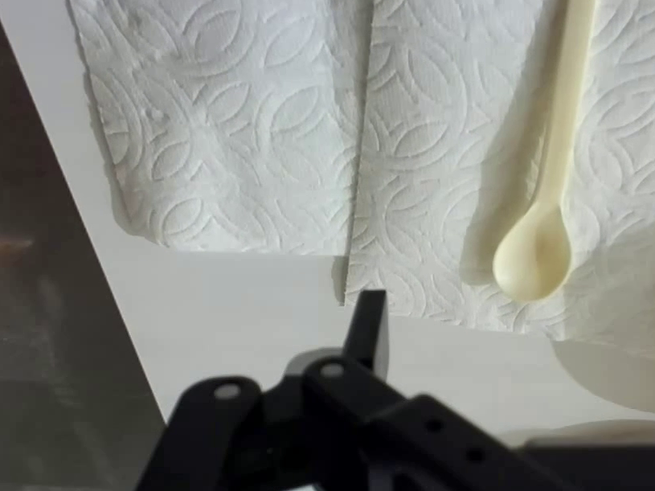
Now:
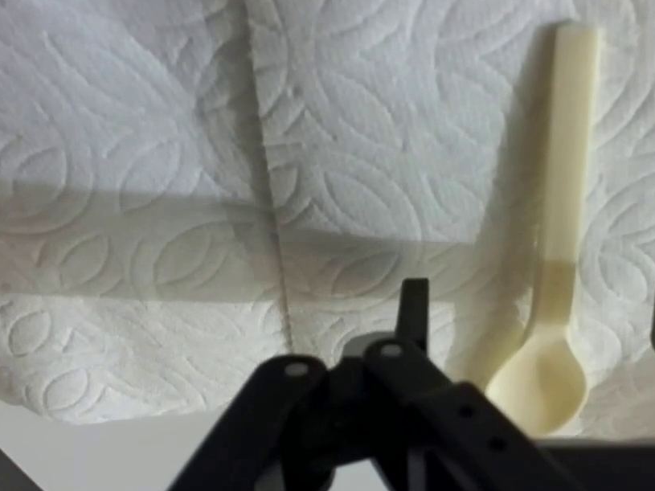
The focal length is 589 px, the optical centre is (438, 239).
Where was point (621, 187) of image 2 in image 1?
[608, 87]
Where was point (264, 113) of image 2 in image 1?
[377, 1]
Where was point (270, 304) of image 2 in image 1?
[347, 161]
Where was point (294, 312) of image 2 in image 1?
[364, 168]
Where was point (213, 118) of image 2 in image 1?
[341, 3]
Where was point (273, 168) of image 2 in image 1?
[374, 44]
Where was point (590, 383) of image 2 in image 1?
[573, 263]
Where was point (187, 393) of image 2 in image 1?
[269, 233]
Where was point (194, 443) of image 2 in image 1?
[261, 285]
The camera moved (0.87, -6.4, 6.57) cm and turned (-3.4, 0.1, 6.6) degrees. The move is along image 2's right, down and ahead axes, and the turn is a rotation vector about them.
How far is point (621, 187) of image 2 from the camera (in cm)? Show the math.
Match in image 1: (608, 87)
Lens distortion: small
Corrected for the turn = (608, 87) rotated by (3.4, -0.1, -6.6) degrees = (589, 30)
Disparity in y = 30 - 187 = -157 px
Pixels from centre = 30 - 239 = -209 px
Depth = (focal length · move down - pixels from centre · move ahead) / disparity = (589 · (-6.4) - (-209) · 6.57) / (-157) = (-3769.6 - (-1373.13)) / (-157) = -2396.47 / (-157) = 15.3 cm
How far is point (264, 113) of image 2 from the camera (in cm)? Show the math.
Match in image 1: (377, 1)
Lens distortion: small
Corrected for the turn = (377, 1) rotated by (3.4, -0.1, -6.6) degrees = (345, -32)
Disparity in y = -32 - 113 = -145 px
Pixels from centre = -32 - 239 = -271 px
Depth = (focal length · move down - pixels from centre · move ahead) / disparity = (589 · (-6.4) - (-271) · 6.57) / (-145) = (-3769.6 - (-1780.47)) / (-145) = -1989.13 / (-145) = 13.7 cm
